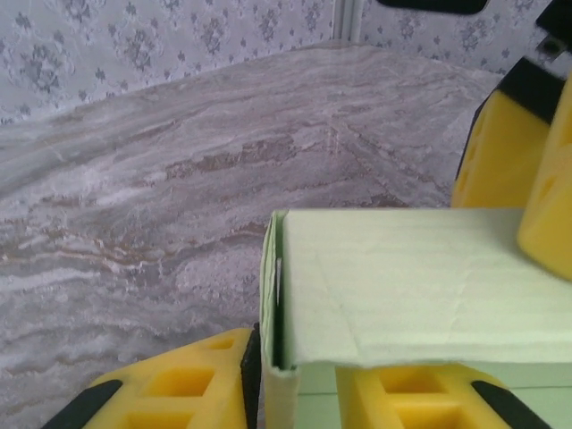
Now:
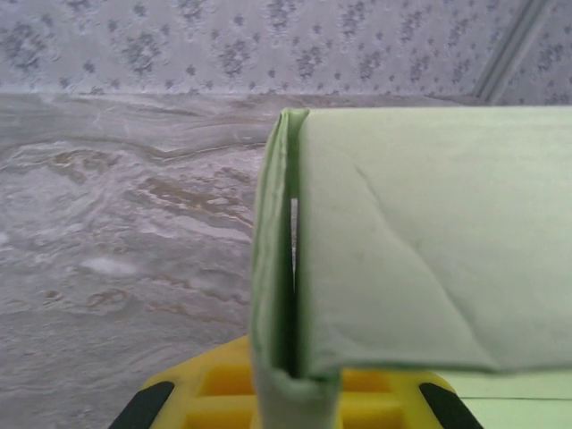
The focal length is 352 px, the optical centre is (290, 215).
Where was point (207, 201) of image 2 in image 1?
[18, 246]
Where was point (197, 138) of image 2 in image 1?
[5, 174]
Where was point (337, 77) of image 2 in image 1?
[181, 57]
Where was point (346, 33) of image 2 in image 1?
[169, 6]
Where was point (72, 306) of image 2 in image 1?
out of view
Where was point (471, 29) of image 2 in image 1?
out of view
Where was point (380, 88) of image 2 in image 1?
[235, 57]
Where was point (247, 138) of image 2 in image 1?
[74, 153]
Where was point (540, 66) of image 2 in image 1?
out of view
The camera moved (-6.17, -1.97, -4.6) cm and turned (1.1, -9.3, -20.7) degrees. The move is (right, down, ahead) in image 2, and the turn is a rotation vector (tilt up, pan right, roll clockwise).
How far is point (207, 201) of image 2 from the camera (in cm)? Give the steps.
Same point in image 1: (18, 246)
Lens distortion: small
Corrected for the turn = (18, 246) rotated by (-1.1, 9.3, 20.7) degrees = (104, 170)
Parallax in x = 104 - 207 = -103 px
Pixels from centre = 104 - 290 = -186 px
Depth = (focal length * move right - pixels from centre * move ahead) / parallax = (352 * (-6.17) - (-186) * (-4.6)) / (-103) = (-2171.84 - 855.6) / (-103) = -3027.44 / (-103) = 29.4 cm
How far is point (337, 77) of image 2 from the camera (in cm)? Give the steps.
Same point in image 1: (181, 57)
Lens distortion: small
Corrected for the turn = (181, 57) rotated by (-1.1, 9.3, 20.7) degrees = (299, 51)
Parallax in x = 299 - 337 = -38 px
Pixels from centre = 299 - 290 = 9 px
Depth = (focal length * move right - pixels from centre * move ahead) / parallax = (352 * (-6.17) - 9 * (-4.6)) / (-38) = (-2171.84 - (-41.4)) / (-38) = -2130.44 / (-38) = 56.1 cm
